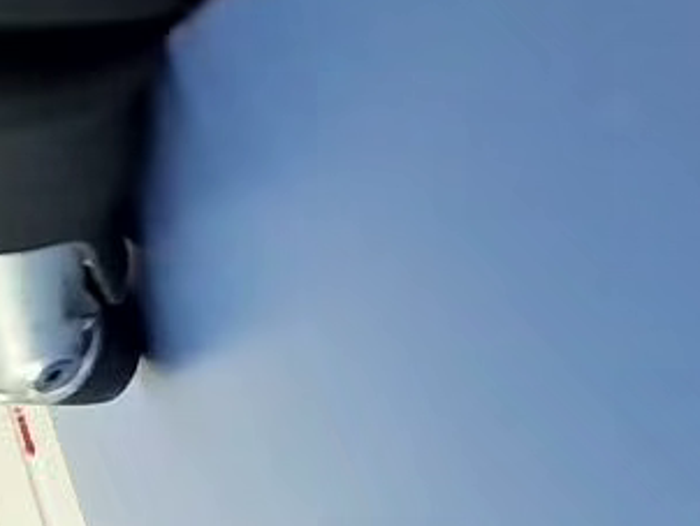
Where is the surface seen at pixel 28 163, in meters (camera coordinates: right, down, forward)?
(-0.048, -0.015, 0.112)

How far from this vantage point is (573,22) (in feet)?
0.25

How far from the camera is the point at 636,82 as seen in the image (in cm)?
7.4

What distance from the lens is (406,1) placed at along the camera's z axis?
0.08m

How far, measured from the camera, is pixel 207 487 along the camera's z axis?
0.19 m

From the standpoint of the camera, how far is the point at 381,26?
7.3 centimetres

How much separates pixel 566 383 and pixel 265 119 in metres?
0.05

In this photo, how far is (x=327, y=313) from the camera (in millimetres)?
97

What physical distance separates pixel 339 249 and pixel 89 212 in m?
0.06

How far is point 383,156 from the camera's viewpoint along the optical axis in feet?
0.25

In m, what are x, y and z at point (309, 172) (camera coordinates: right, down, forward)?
(-0.005, -0.011, 0.089)

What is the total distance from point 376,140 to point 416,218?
0.02 m

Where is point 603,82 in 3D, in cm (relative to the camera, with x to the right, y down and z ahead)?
(2.9, -2.1, 7.6)

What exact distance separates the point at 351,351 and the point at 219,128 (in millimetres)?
38

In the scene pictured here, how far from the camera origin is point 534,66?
3.17 inches

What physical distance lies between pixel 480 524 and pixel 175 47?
86mm

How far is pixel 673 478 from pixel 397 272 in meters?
0.04

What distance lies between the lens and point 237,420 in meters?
0.17
